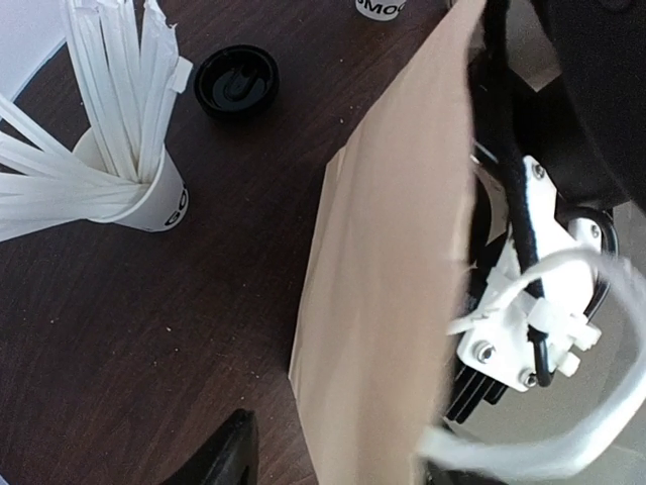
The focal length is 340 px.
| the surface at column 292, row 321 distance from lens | 12.5 inches |
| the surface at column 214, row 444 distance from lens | 2.8 inches |
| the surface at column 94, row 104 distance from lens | 7.2 inches |
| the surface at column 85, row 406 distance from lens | 11.0 inches |
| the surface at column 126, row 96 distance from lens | 7.0 inches |
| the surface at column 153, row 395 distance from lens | 11.5 inches |
